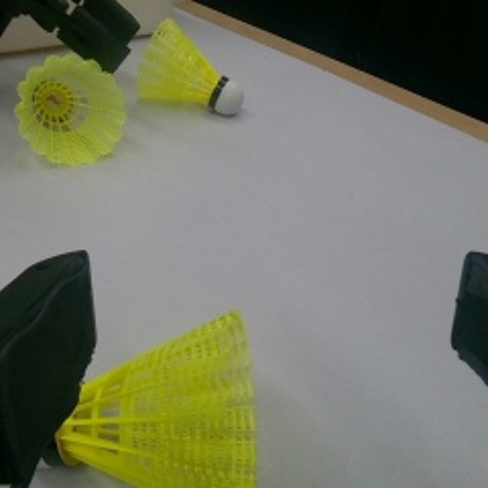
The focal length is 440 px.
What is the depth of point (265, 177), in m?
0.296
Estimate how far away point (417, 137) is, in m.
0.373
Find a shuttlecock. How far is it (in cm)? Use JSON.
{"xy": [70, 110], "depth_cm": 27.7}
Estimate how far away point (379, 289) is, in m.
0.232
